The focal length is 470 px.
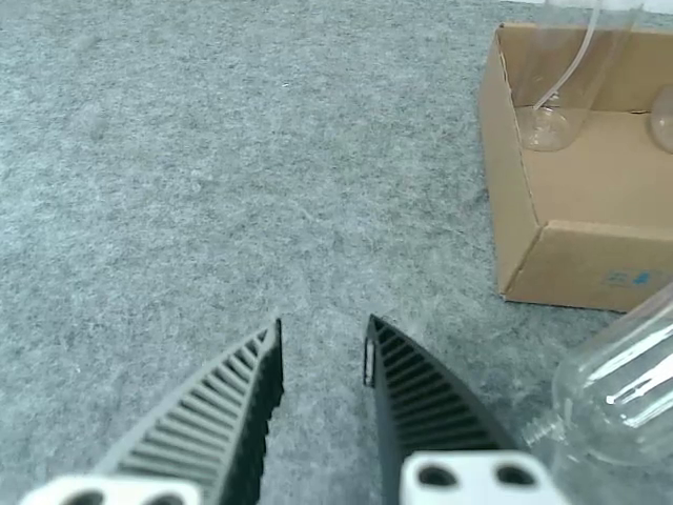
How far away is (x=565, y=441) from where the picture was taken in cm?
19.4

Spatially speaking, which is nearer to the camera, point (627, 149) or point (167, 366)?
point (167, 366)

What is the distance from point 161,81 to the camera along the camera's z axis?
341 millimetres

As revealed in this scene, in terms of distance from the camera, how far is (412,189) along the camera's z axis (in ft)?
0.894

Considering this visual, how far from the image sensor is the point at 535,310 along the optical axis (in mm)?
229

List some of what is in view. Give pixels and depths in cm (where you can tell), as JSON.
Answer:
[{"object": "box", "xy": [568, 210], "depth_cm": 27.3}, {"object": "clear bottle", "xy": [620, 380]}]

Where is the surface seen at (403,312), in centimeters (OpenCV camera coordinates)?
(3.2, 2.5, 22.7)

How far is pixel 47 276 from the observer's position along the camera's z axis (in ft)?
0.800

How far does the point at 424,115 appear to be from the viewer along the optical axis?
1.023ft

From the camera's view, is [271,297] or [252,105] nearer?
[271,297]

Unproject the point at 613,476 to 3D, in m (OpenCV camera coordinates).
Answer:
(0.108, 0.084, 0.185)

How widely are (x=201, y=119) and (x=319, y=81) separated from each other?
0.284ft

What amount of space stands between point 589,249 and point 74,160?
0.291 m

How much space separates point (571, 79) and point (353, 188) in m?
0.160

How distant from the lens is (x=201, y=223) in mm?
260

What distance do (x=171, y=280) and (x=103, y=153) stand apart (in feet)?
0.378

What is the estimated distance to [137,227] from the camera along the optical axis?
0.260 m
